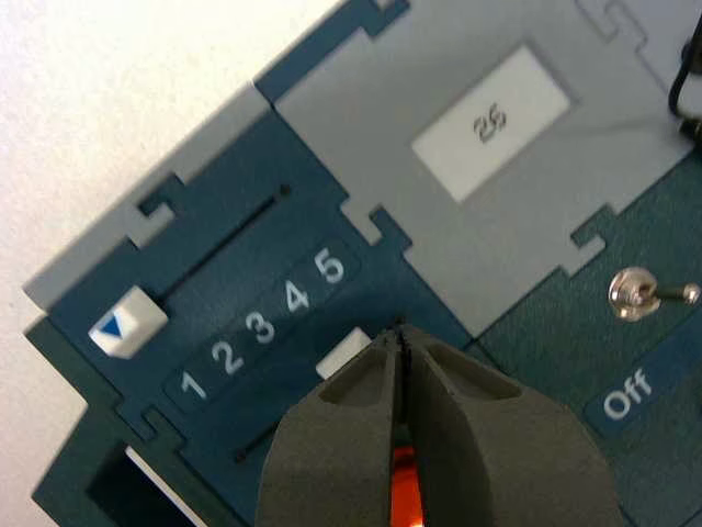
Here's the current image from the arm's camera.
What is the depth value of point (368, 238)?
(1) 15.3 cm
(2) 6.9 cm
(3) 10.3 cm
1
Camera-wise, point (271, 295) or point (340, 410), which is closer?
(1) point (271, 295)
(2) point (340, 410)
2
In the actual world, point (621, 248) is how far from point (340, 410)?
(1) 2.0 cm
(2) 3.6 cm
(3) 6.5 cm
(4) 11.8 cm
4
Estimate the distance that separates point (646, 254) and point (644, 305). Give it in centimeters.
1.7 cm.
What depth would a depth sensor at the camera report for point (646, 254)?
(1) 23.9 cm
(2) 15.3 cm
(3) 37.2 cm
2
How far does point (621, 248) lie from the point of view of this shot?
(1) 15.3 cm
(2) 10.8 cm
1
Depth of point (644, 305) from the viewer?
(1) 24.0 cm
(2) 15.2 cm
2
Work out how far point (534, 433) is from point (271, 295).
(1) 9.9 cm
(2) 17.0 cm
1
